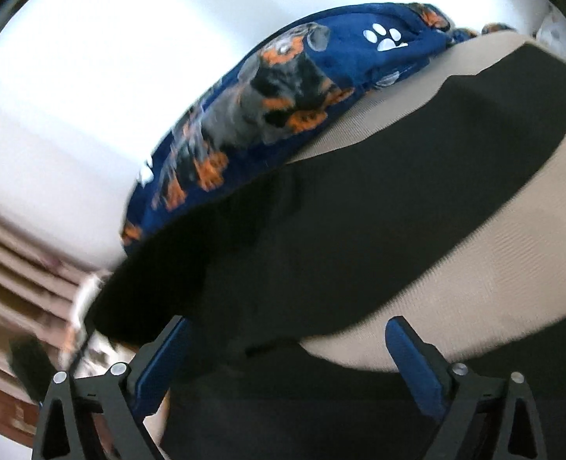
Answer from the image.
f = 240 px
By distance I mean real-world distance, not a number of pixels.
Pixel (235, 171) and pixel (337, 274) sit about 21.2 centimeters from each other.
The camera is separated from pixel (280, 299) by 24.0 centimeters.
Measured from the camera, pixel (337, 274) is 21.2 centimeters away.
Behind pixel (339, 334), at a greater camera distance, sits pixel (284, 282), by 6.0 centimeters.
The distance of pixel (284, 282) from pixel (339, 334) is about 8.3 centimeters.
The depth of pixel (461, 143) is 17.5 centimeters.
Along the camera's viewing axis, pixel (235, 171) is 33.6 centimeters out.
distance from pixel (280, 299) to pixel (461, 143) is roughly 24.6 centimeters
